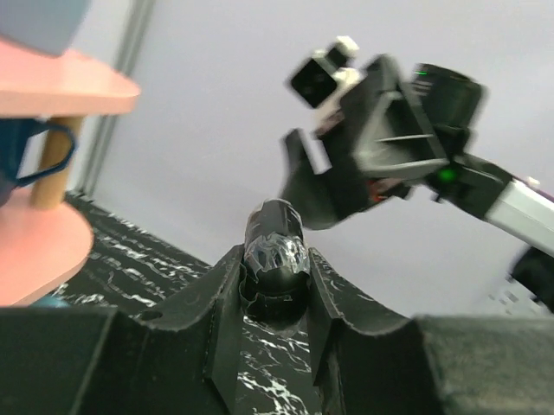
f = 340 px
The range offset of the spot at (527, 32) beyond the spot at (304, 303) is 52 cm.
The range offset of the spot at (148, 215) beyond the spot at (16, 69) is 65 cm.
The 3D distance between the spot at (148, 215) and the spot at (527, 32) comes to 91 cm.
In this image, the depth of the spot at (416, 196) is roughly 76 cm.
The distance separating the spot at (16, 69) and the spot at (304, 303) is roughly 22 cm.
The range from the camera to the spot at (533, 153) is 70 cm.
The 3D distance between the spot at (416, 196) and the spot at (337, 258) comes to 23 cm.
